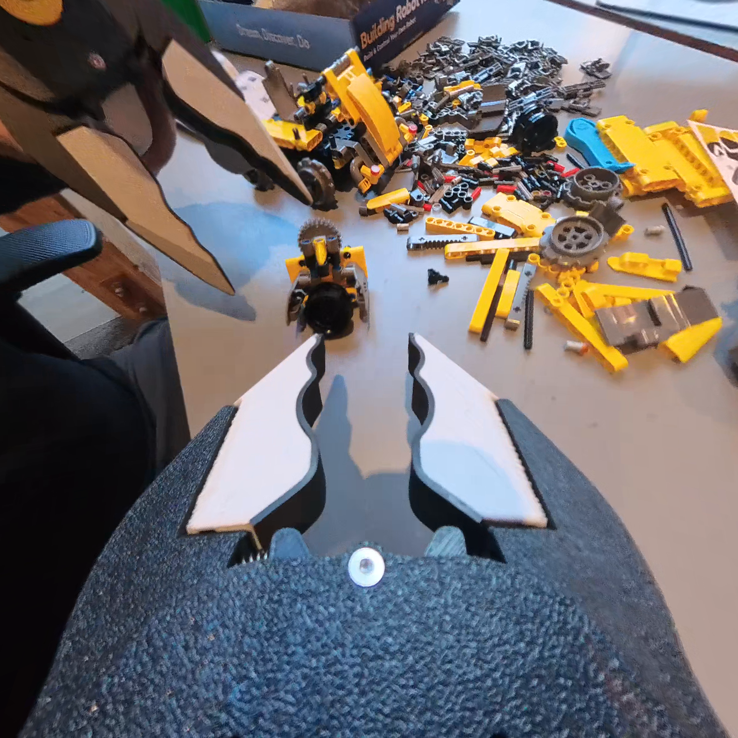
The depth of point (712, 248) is 210 millimeters.
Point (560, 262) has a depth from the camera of 204 millimeters.
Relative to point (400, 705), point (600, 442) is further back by 128 millimeters.
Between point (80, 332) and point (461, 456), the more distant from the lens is point (80, 332).
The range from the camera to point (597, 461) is 162 millimeters.
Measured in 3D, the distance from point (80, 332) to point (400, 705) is 1691 millimeters.
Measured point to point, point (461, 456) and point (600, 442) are 136 millimeters apart.
